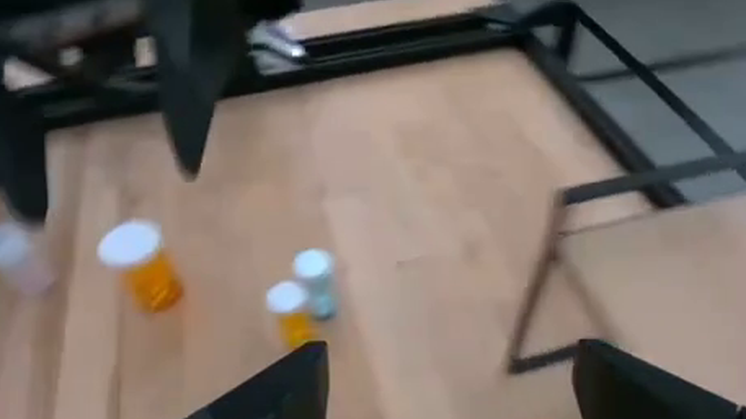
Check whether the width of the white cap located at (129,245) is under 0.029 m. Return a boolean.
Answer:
False
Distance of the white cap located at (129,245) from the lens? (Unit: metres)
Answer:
0.400 m.
